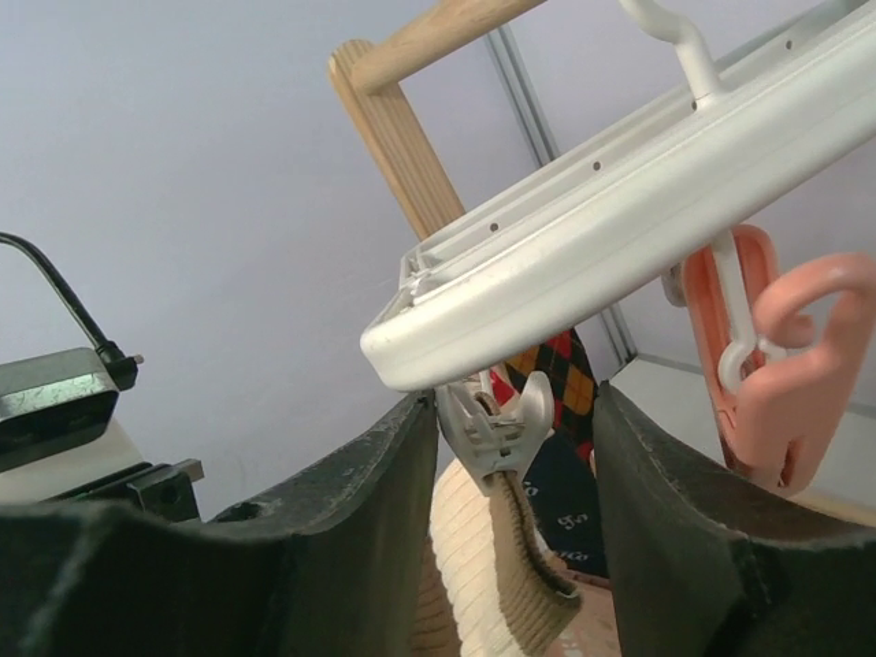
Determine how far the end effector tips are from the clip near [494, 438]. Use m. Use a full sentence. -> The Euclidean distance from the gripper fingertips to the clip near [494, 438] is 0.016 metres.
